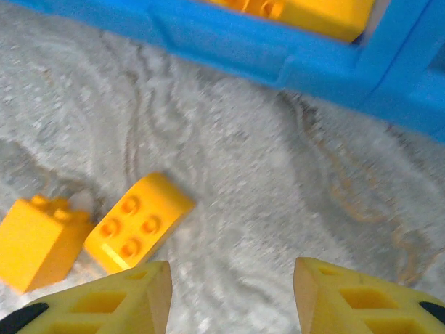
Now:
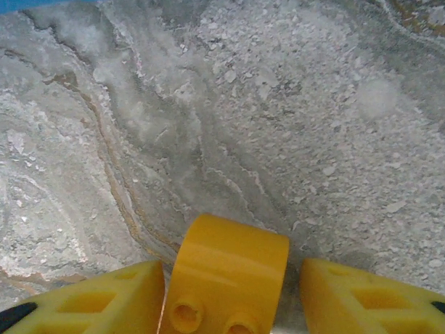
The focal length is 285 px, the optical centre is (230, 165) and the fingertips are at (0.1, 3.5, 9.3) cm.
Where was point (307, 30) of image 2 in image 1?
[262, 113]
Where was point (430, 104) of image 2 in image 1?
[300, 173]
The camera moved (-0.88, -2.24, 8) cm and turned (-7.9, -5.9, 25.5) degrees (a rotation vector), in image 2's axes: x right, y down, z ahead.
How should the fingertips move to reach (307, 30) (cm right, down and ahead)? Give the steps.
In image 1: (262, 113)
Lens distortion: small
Without the rotation = (262, 113) rotated by (7.9, 5.9, -25.5) degrees = (257, 55)
Disparity in x = 257 - 307 = -50 px
Pixels from centre = 257 - 230 = 27 px
Depth = (focal length * move right - pixels from centre * move ahead) / disparity = (285 * (-0.88) - 27 * 8) / (-50) = (-250.8 - 216) / (-50) = -466.8 / (-50) = 9.3 cm
Right of the camera = (x - centre x) * depth / focal length = (307 - 230) * 9.3 / 285 = 2.5 cm
Down from the camera = (y - centre y) * depth / focal length = (30 - 165) * 9.3 / 285 = -4.4 cm
Offset = (right, down, depth) - fingertips = (2.5, -4.4, 9.3) - (0.1, 3.5, 9.3) = (2.4, -7.9, 0.0) cm
Between the fingers? no
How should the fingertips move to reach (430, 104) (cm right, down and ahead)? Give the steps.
In image 1: (300, 173)
Lens distortion: small
Without the rotation = (300, 173) rotated by (7.9, 5.9, -25.5) degrees = (320, 95)
Disparity in x = 320 - 430 = -110 px
Pixels from centre = 320 - 230 = 90 px
Depth = (focal length * move right - pixels from centre * move ahead) / disparity = (285 * (-0.88) - 90 * 8) / (-110) = (-250.8 - 720) / (-110) = -970.8 / (-110) = 8.8 cm
Right of the camera = (x - centre x) * depth / focal length = (430 - 230) * 8.8 / 285 = 6.2 cm
Down from the camera = (y - centre y) * depth / focal length = (104 - 165) * 8.8 / 285 = -1.9 cm
Offset = (right, down, depth) - fingertips = (6.2, -1.9, 8.8) - (0.1, 3.5, 9.3) = (6.1, -5.4, -0.5) cm
Between the fingers? no
